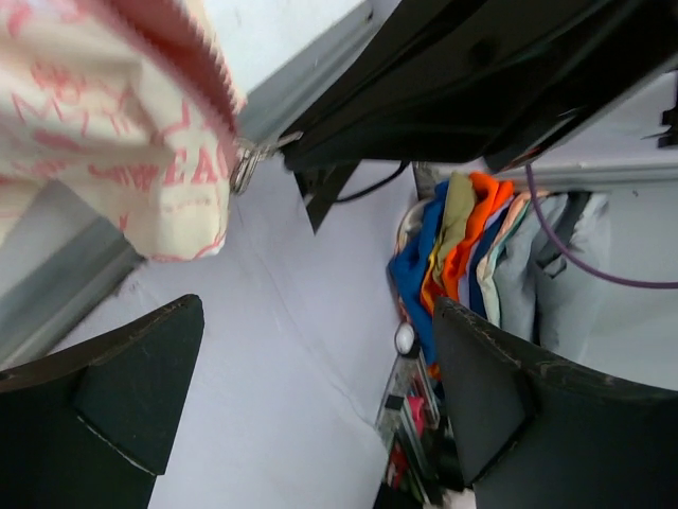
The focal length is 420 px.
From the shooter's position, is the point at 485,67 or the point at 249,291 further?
the point at 249,291

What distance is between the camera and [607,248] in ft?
2.155

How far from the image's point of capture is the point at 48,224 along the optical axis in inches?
9.23

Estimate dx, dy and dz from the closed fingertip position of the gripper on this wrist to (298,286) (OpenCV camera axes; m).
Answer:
(-0.031, 0.014, 0.312)

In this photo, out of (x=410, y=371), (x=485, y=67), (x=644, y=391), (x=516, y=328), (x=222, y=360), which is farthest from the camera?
(x=410, y=371)

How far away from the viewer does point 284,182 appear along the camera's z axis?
42.8 centimetres

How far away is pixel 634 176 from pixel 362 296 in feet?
1.546

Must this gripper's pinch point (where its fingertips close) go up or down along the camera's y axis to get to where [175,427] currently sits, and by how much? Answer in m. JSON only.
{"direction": "down", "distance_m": 0.034}

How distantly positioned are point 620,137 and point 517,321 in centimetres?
31.3

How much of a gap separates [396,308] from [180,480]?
0.492m

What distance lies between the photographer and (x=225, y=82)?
133 millimetres

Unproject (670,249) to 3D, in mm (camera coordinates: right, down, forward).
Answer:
(547, -14, 664)

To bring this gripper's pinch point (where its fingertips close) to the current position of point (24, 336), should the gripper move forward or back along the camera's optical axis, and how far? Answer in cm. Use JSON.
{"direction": "forward", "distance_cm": 7.7}

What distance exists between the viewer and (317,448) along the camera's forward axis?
520 mm

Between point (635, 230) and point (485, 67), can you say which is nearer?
point (485, 67)

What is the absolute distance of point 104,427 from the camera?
8.7 centimetres

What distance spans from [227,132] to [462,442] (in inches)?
4.69

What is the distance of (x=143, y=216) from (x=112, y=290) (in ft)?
0.521

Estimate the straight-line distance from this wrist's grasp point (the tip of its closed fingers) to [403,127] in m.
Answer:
0.072

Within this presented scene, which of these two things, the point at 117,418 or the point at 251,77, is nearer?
the point at 117,418

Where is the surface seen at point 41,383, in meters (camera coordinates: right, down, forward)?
(-0.051, 0.022, 0.072)

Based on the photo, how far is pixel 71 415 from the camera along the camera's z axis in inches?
2.99

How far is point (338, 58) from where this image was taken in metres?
0.524

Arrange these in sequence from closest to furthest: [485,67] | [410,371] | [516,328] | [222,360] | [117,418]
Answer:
1. [117,418]
2. [485,67]
3. [222,360]
4. [516,328]
5. [410,371]

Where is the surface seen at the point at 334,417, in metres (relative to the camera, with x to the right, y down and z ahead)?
(0.004, 0.212, 0.555)

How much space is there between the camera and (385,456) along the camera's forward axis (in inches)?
29.10

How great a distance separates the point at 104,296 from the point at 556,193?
70.9 cm
